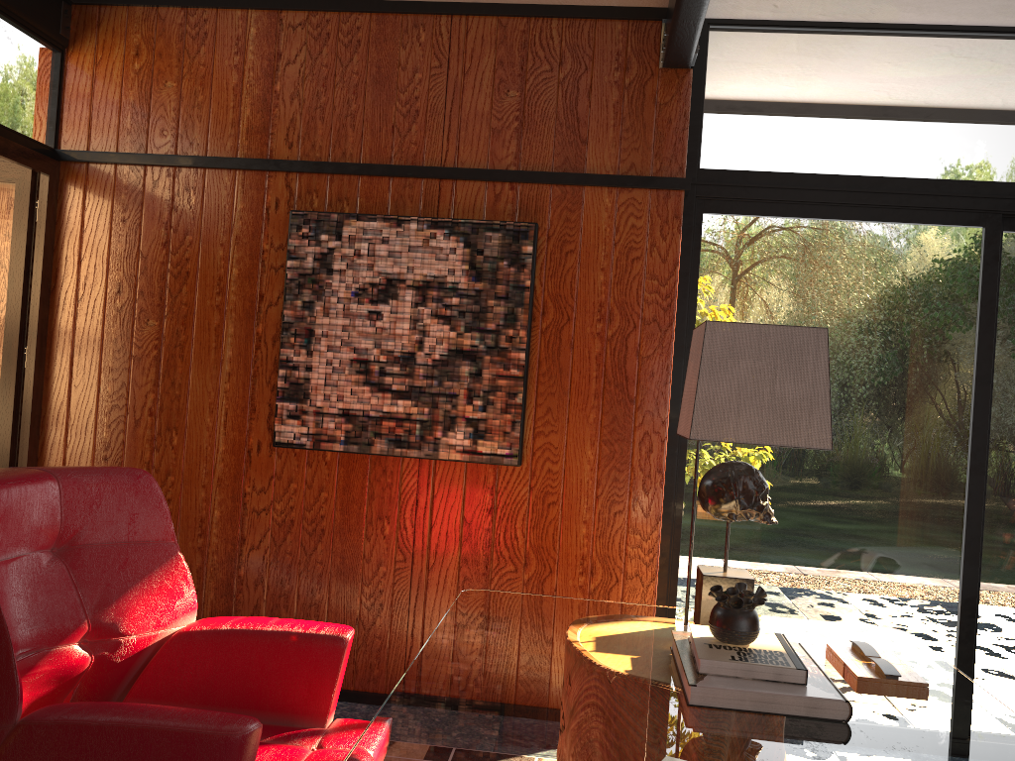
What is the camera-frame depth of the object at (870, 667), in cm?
181.8
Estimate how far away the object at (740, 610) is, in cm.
175.5
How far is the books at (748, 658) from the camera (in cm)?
174.2
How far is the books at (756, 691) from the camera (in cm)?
173.7
